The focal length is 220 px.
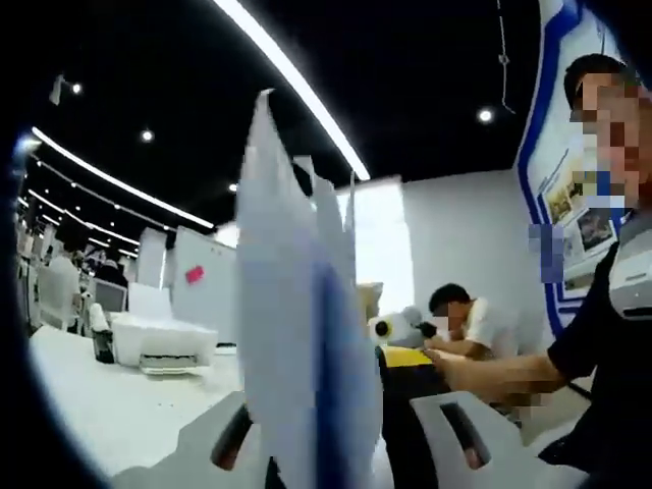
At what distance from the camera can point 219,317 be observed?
101.4 cm

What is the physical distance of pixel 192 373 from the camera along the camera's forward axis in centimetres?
46.6

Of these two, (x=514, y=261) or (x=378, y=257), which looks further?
(x=378, y=257)

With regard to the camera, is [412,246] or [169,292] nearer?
[169,292]

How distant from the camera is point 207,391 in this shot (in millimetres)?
384

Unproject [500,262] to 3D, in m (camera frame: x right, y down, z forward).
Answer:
(1.729, 0.182, 1.919)

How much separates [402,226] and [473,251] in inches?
36.28

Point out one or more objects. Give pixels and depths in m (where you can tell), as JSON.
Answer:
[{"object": "white table", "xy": [92, 397]}, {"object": "whiteboard", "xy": [194, 290], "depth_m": 0.891}, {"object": "white printer", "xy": [158, 341]}, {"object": "seated person", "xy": [469, 316]}, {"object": "dark cup", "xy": [102, 347]}]

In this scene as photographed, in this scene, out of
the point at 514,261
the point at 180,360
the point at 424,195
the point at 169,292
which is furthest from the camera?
the point at 424,195

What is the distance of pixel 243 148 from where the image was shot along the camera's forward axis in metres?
2.449

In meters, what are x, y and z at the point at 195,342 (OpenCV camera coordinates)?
(-0.527, 0.342, 0.567)

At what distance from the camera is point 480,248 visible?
6.830ft

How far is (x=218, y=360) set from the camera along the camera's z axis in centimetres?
70.7

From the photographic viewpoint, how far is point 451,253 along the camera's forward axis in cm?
222.7

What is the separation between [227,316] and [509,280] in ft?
8.504

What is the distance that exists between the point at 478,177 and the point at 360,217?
1.701 metres

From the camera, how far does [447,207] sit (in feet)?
7.847

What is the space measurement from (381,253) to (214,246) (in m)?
1.953
